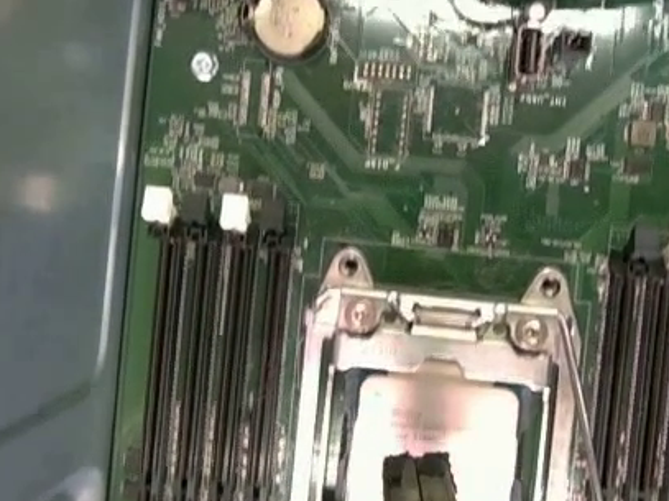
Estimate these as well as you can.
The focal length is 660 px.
The difference in camera distance, point x=150, y=360 minus point x=9, y=284, is 46 mm.
As the crow flies, the cpu near x=433, y=414 to point x=150, y=360 is 79 mm.
The cpu near x=433, y=414 is at a depth of 174 mm.
In this image, the depth of point x=249, y=275 is roughly 183 mm.
The scene depth at point x=582, y=163 is 175 mm.
Straight-line distance, point x=599, y=12 to point x=9, y=284: 162 mm.
Point x=582, y=163 and point x=263, y=294 are 96 mm apart.
Point x=147, y=283 sits 188 mm from the camera.
